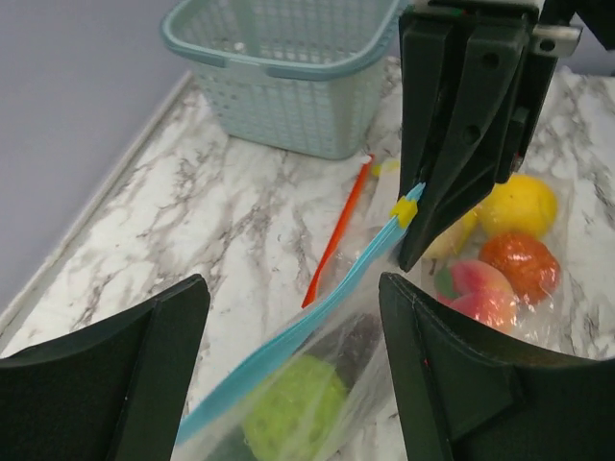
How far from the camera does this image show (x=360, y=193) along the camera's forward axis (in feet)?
1.704

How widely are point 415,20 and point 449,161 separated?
0.226 feet

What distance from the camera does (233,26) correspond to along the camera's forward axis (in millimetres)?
586

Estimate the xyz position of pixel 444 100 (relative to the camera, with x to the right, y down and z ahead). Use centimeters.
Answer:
(6.6, -6.7, 18.7)

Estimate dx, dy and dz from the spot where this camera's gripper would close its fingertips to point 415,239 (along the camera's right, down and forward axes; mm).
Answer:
(64, -16, 54)

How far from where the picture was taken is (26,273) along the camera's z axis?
506mm

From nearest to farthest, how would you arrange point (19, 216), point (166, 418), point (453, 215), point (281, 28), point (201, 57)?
point (166, 418), point (453, 215), point (201, 57), point (19, 216), point (281, 28)

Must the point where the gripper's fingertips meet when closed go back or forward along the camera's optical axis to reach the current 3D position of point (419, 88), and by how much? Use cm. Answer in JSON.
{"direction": "forward", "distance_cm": 3.5}

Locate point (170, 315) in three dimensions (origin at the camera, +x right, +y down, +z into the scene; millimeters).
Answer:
(-40, 23, 107)

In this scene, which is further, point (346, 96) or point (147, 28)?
point (147, 28)

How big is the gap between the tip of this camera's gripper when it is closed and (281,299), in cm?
30.8

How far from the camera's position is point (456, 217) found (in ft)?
0.734

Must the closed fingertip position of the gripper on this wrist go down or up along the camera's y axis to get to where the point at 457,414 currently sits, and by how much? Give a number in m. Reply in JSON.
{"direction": "down", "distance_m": 0.017}

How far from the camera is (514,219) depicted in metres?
0.401

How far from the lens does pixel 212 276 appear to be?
47.7 cm

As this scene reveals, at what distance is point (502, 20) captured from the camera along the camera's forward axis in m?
0.157

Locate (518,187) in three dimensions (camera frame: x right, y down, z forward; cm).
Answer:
(22.5, -5.2, 40.6)

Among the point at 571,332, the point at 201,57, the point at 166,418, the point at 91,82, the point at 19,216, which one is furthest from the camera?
the point at 91,82

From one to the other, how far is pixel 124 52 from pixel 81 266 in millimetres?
337

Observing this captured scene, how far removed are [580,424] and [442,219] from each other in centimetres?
18.2

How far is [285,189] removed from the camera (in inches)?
21.19

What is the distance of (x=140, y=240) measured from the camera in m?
0.518

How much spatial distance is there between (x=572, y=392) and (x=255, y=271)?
442 millimetres

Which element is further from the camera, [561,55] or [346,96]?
[346,96]

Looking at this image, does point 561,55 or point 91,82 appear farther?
point 91,82

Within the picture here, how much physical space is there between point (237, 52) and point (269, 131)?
0.593 feet

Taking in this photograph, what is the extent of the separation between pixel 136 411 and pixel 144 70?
2.221 feet
